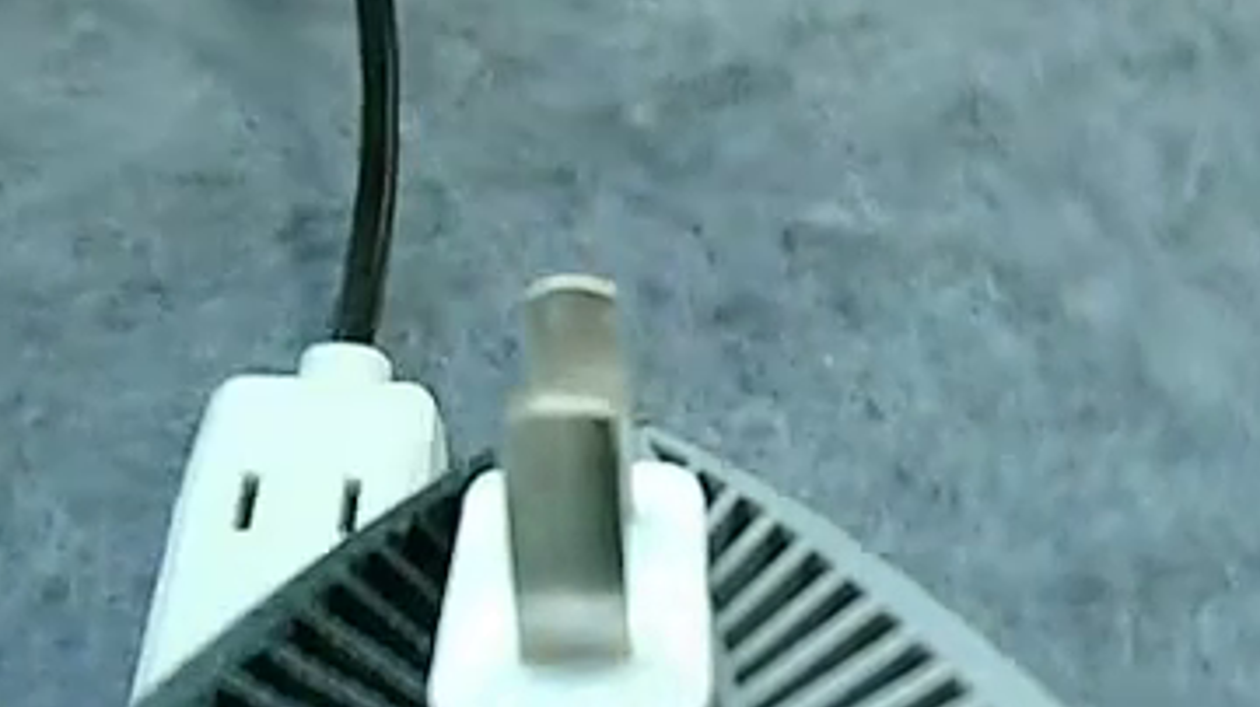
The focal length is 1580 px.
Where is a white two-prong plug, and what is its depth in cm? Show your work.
Location: (568, 638)
Edge pixels: (432, 666), (712, 666)
Size in the image = 712 - 432 = 280 px
Real size ≈ 1.7 cm
Distance from the camera = focal length * real size / size in the image = 1580 * 1.7 / 280 = 9.6 cm
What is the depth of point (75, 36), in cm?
23.8
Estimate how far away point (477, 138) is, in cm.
23.1
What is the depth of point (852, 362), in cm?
21.3
